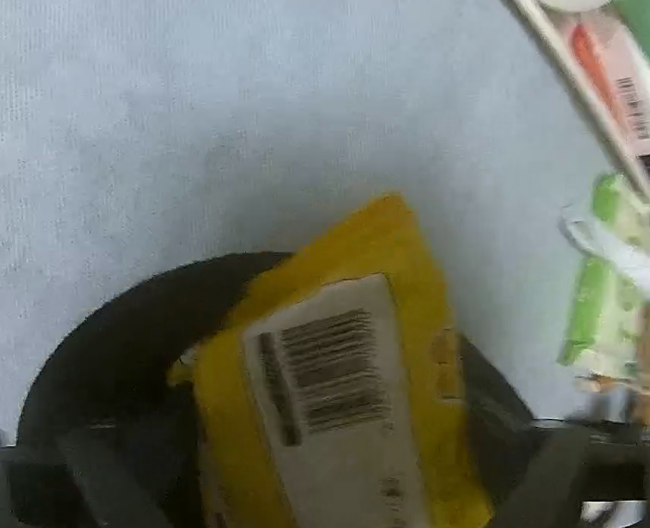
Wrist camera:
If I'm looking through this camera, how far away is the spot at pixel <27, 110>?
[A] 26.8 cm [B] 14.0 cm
B
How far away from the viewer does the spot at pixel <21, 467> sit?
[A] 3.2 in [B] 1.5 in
A
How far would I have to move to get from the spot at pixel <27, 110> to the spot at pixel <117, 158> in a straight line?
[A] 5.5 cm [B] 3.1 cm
B
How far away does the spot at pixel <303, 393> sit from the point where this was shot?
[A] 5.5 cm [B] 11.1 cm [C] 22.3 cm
B
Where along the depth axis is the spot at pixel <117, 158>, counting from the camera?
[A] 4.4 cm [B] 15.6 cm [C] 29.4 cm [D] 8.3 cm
B
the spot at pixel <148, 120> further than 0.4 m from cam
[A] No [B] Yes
A
